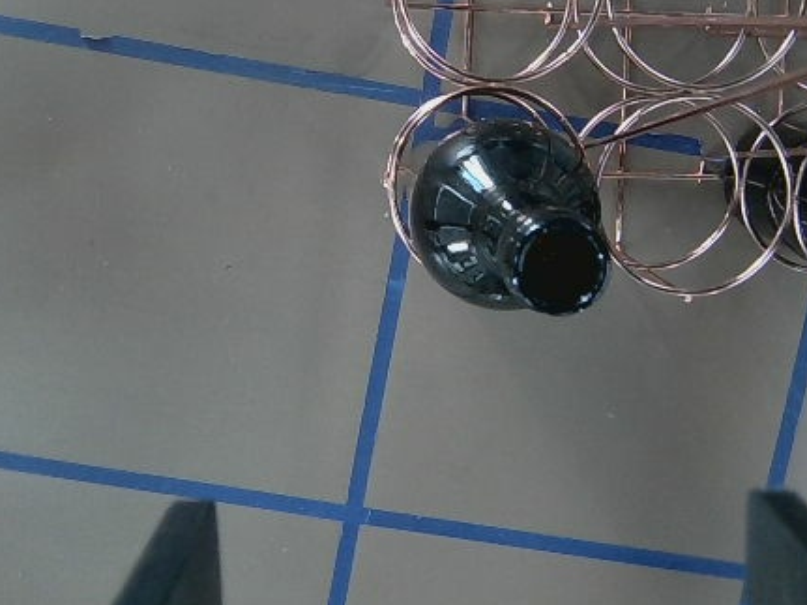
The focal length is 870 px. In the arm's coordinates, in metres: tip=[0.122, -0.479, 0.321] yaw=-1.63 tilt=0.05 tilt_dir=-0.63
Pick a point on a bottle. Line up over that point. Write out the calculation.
Bottle: at (534, 259)
Going straight down, the gripper lands at: (419, 272)
Offset right in the image ≈ 0.022 m
Offset up in the image ≈ 0.038 m
Image right, in the arm's axes = (cos(yaw), sin(yaw)) = (cos(-1.63), sin(-1.63)) = (-0.059, -0.998)
Image up, in the arm's axes = (-sin(yaw), cos(yaw)) = (0.998, -0.059)
Move = offset right · image right + offset up · image up = 0.022 · (-0.059, -0.998) + 0.038 · (0.998, -0.059) = (0.037, -0.024) m
New position = tip + move = (0.122, -0.479) + (0.037, -0.024) = (0.159, -0.503) m
Distance to move = √(0.037² + (-0.024)²) = 0.044 m
Already lined up (within 0.02 m)? 0.044 ≥ 0.02, so no
